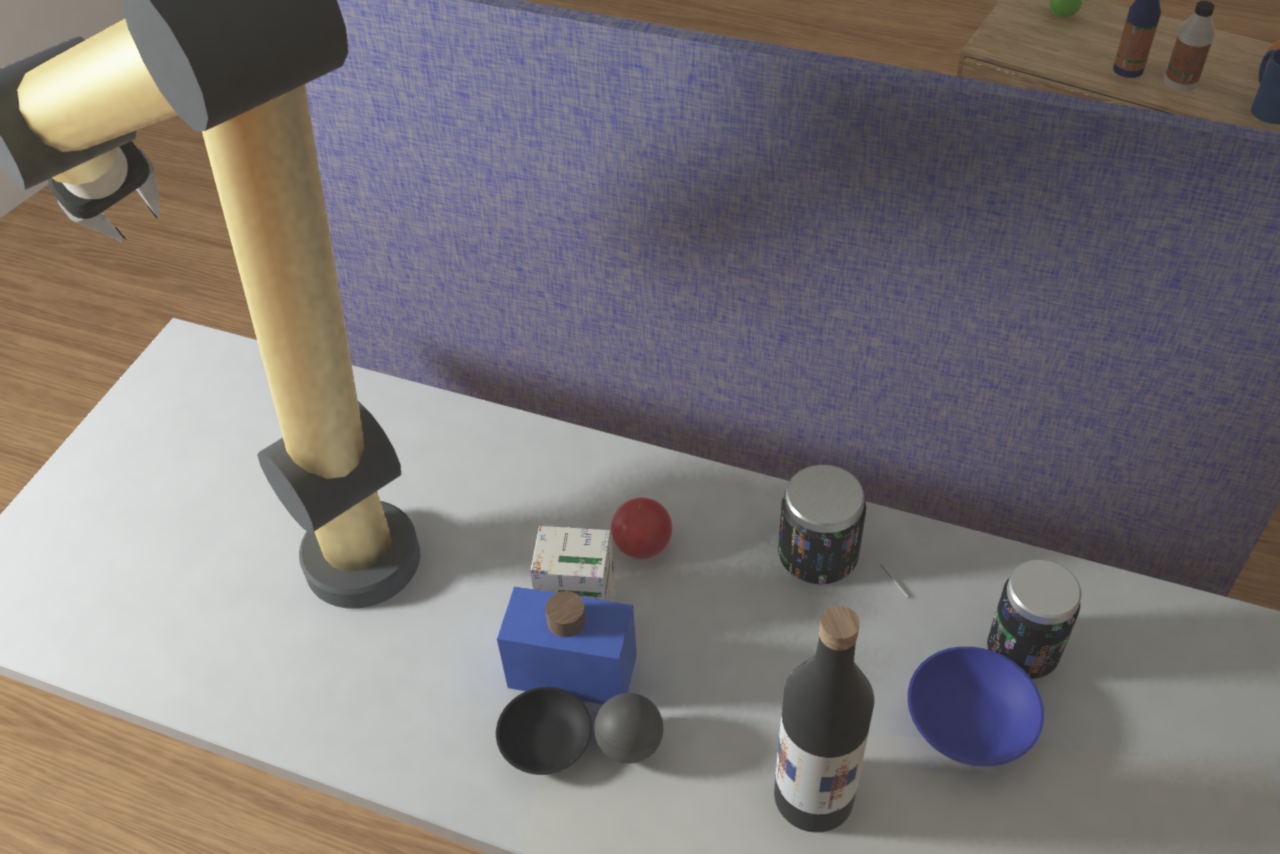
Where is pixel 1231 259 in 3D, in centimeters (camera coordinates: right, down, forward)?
(62.3, -17.7, 134.3)

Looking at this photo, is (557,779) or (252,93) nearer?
(252,93)

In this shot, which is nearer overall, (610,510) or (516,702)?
(516,702)

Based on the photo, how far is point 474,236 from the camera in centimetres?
174.1

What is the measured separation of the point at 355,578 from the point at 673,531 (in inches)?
13.76

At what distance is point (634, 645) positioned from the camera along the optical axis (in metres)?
1.293

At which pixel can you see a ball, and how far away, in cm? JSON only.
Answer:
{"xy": [628, 728], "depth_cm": 119.5}

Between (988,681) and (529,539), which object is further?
(529,539)

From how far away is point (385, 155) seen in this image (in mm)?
1689

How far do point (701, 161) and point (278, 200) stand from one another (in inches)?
27.29

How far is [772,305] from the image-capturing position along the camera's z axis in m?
1.632

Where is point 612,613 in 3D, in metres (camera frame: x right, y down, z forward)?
(-0.027, 0.182, 1.242)

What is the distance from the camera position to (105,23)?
3.349 metres

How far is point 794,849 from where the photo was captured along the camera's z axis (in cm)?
117.7

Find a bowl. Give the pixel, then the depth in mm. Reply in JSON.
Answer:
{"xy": [975, 706], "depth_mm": 1263}

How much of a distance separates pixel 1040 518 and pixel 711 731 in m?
0.699

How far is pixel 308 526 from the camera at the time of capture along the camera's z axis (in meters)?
1.262

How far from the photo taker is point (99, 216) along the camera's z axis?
4.178ft

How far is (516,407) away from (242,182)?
1.106 meters
